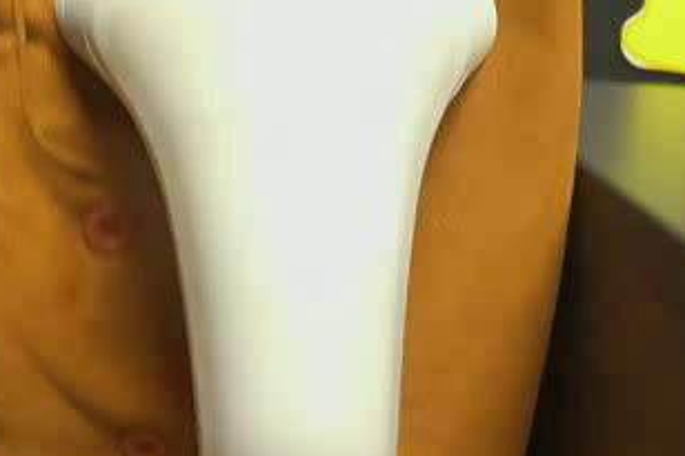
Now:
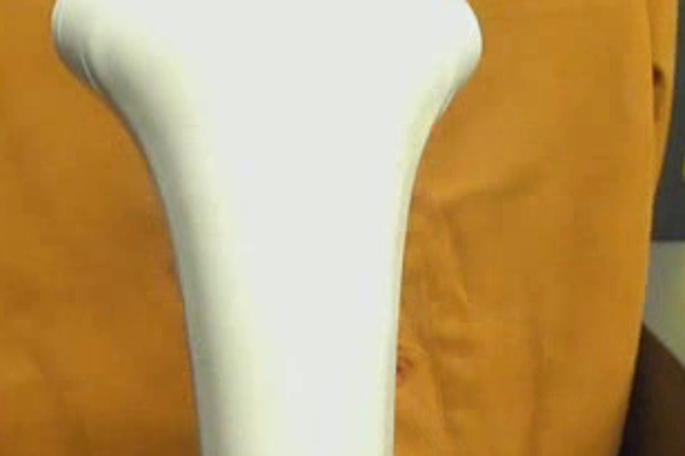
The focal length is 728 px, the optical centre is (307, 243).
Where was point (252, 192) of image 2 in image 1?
moved
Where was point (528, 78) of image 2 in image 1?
out of view
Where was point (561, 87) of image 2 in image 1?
out of view
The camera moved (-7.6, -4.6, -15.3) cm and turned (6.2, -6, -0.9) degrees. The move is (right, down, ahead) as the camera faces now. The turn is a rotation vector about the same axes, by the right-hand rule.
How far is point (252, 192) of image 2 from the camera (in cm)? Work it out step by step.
Same point in image 1: it moved, so can't triangulate
Depth ≈ 11.0 cm
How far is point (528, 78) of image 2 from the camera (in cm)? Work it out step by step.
Same point in image 1: out of view, so can't triangulate
Depth ≈ 32.1 cm
